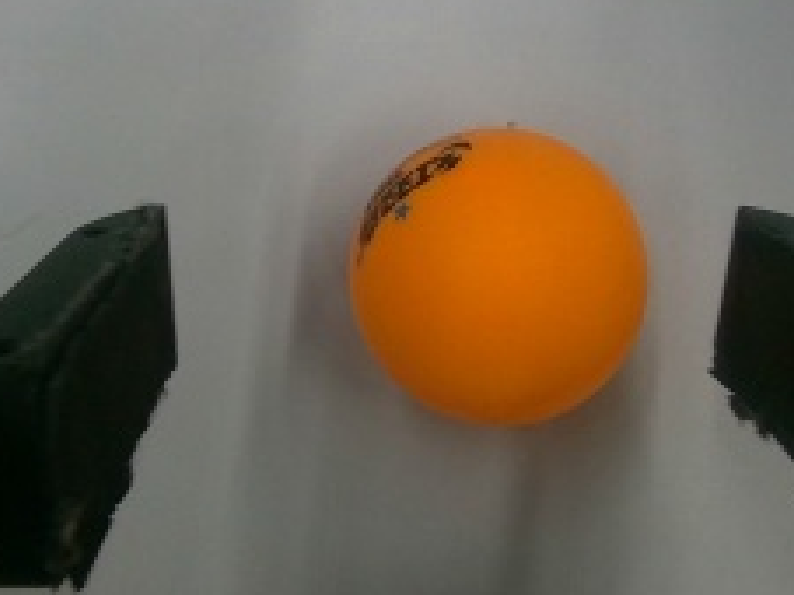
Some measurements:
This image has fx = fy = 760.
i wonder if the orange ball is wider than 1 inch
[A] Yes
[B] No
A
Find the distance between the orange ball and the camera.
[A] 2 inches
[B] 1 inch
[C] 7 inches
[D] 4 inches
D
